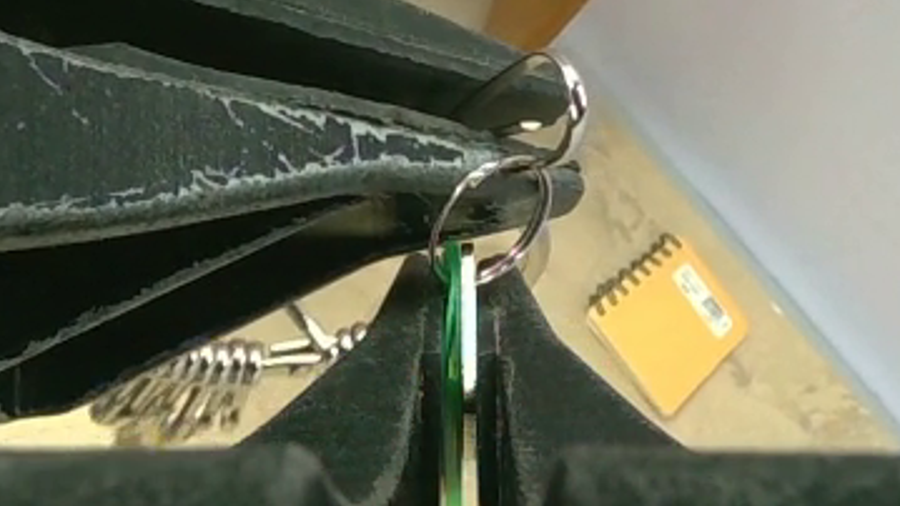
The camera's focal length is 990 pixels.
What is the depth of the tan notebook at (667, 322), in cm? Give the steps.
Real size ≈ 8.3 cm
Opposite edges: (625, 271), (710, 373)
Size in pixels = √((710 − 625)² + (373 − 271)²) = 133 px
Depth = focal length × real size / size in pixels = 990 × 8.3 / 133 = 61.8 cm
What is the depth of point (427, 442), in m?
0.085
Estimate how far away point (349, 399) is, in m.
0.090
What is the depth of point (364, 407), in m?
0.088
